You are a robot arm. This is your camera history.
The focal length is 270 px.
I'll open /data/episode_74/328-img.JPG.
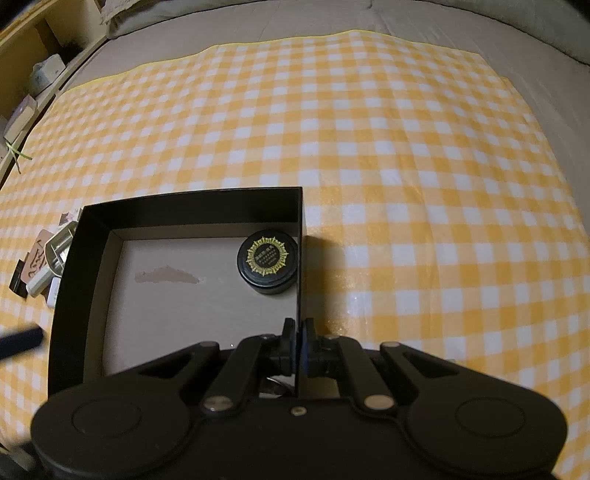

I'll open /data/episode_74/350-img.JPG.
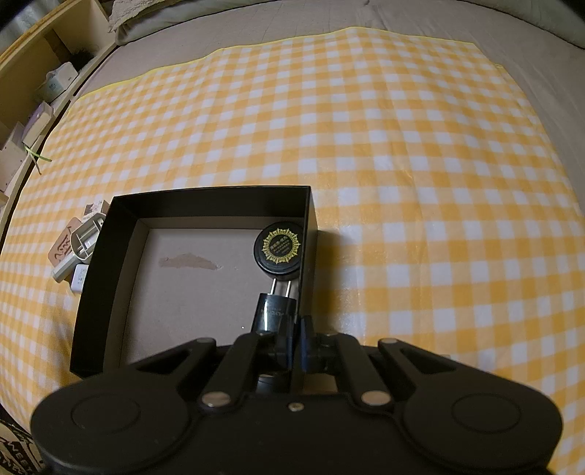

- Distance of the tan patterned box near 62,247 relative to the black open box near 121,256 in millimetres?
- around 159 mm
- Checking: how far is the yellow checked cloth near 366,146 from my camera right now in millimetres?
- around 282 mm
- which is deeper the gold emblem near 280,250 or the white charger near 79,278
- the white charger
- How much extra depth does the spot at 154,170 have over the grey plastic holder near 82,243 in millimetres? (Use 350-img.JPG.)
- around 60 mm
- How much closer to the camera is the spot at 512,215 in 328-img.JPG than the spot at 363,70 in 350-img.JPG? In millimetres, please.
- 121 mm
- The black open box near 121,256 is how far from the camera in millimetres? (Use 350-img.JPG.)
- around 239 mm
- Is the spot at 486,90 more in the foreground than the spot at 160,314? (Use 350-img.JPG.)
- no
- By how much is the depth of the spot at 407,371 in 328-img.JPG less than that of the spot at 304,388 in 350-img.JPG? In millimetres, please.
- 121 mm
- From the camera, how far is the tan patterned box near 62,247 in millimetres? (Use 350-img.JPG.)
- around 284 mm
